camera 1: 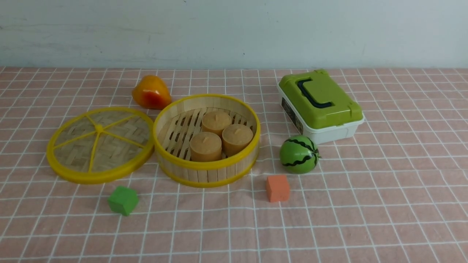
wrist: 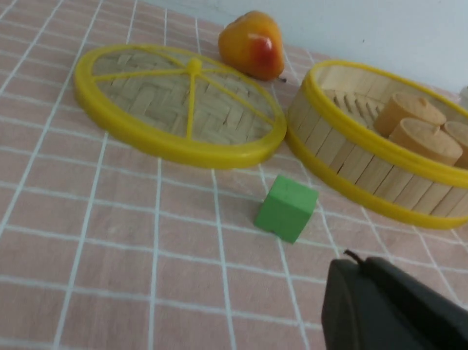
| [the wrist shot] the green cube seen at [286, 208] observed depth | 0.328 meters |
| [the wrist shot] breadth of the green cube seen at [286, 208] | 0.035 meters |
